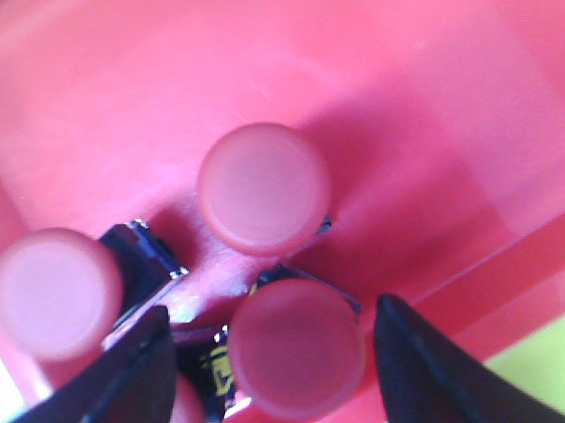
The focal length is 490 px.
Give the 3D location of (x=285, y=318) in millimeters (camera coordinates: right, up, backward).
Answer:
(1, -29, -135)

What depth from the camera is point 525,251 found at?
19.7 cm

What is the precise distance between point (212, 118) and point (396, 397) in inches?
5.76

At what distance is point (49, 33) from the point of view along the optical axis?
217 mm

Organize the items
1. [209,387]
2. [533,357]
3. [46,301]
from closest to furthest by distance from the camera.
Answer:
[46,301]
[209,387]
[533,357]

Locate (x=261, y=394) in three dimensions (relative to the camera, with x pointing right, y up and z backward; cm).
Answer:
(-0.6, -4.9, -13.2)

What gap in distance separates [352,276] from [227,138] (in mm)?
96

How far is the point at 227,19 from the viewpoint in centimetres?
21.3

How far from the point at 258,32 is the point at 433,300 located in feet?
0.441

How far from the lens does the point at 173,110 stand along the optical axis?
213 mm

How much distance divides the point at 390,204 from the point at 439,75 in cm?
5.8

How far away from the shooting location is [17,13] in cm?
21.8

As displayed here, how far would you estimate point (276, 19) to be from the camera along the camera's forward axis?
8.36 inches

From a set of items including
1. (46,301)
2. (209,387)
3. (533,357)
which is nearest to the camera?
(46,301)

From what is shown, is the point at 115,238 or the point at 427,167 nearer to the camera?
the point at 115,238

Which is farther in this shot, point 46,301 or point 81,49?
point 81,49

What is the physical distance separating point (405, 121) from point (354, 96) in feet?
0.078

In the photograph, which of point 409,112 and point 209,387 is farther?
point 409,112

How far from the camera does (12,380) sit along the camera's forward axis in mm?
188

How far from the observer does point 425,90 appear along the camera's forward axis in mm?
209

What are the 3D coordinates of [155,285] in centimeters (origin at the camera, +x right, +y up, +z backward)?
(-4.6, -2.7, -17.7)

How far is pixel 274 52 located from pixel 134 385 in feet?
0.532

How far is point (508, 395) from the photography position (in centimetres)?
7.4
